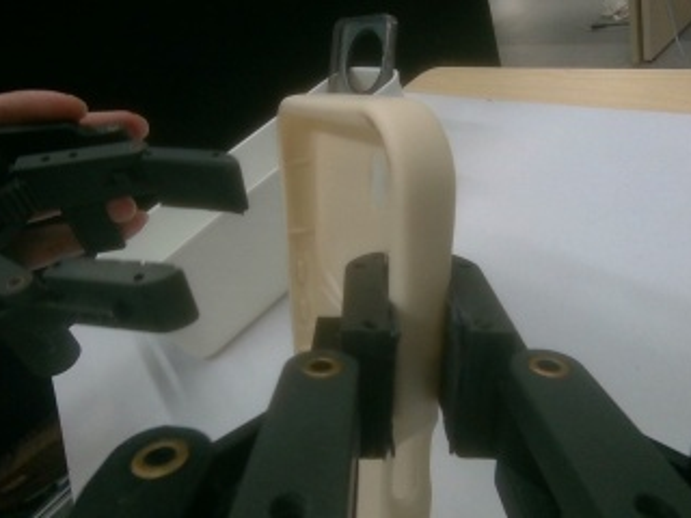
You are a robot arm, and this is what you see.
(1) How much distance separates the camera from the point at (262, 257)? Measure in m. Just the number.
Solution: 0.362
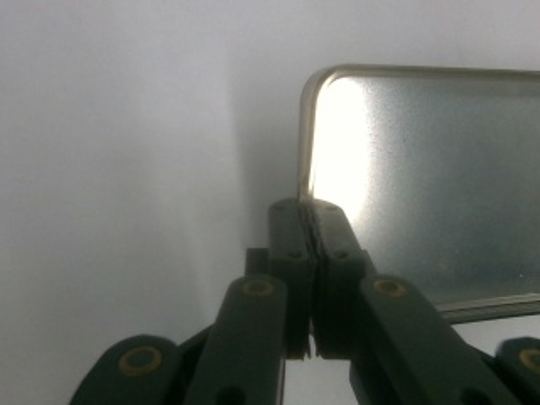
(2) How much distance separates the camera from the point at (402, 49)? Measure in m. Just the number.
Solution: 0.147
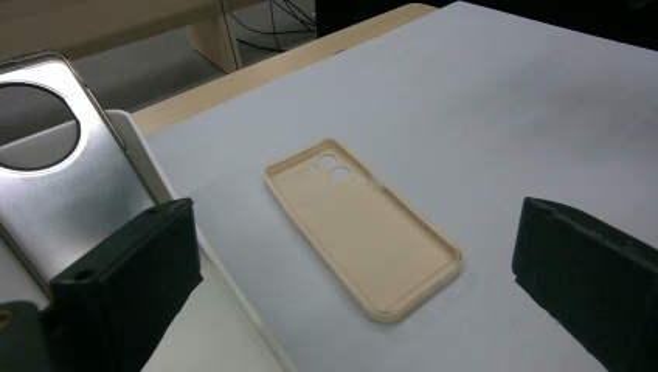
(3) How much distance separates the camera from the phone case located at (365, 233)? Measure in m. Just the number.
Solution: 0.257
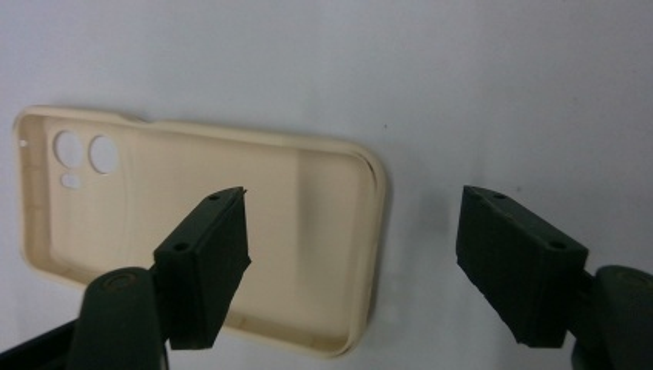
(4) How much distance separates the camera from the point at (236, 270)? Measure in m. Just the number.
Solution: 0.090
